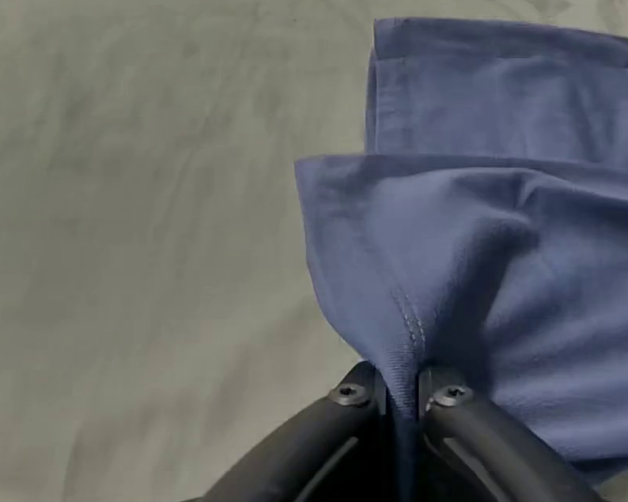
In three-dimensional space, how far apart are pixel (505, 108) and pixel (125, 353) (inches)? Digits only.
9.6
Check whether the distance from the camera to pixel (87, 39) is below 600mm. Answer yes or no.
yes
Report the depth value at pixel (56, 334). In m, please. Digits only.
0.215
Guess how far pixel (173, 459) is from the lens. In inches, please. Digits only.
7.1
